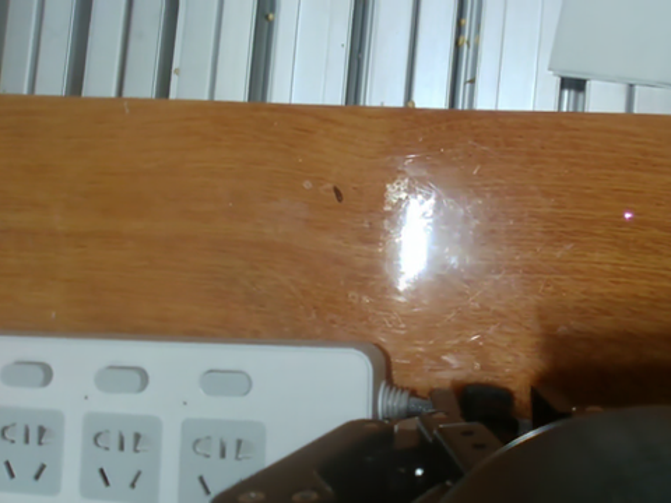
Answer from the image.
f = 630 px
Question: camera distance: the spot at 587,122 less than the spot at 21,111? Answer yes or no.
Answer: yes

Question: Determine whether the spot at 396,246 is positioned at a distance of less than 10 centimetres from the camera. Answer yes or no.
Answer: no

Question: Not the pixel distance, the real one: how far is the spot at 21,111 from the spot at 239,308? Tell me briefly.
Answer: Somewhere around 14.4 centimetres.

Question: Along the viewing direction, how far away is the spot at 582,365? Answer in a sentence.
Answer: It's about 24.4 centimetres away.

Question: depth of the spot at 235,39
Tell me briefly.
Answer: About 29.3 centimetres from the camera.

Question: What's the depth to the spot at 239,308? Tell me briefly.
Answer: Depth: 28.0 centimetres.

